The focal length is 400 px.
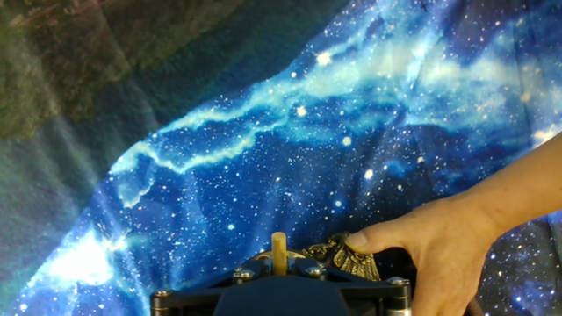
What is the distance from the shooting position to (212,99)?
0.331 metres

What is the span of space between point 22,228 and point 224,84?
206 millimetres

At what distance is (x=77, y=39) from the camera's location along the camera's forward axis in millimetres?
306

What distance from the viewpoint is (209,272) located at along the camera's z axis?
0.363 meters

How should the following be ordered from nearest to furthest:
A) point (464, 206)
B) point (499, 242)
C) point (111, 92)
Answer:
point (111, 92)
point (464, 206)
point (499, 242)

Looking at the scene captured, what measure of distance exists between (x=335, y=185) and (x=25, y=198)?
0.861ft

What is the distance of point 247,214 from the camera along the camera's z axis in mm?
360

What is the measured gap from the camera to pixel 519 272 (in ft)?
1.355

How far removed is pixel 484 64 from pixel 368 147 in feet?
0.418

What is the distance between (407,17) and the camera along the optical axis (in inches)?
13.31

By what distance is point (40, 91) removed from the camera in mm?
309

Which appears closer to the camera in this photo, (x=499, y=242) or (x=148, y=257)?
(x=148, y=257)

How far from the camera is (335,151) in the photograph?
358 millimetres

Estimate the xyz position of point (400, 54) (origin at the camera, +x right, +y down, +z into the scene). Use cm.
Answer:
(10.1, -9.4, 34.4)

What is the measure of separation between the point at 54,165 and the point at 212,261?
0.154 meters

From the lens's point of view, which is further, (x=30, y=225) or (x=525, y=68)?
(x=525, y=68)

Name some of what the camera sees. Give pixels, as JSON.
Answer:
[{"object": "pale stick", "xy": [278, 251]}]

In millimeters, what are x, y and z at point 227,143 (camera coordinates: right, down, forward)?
(-49, -17, 341)
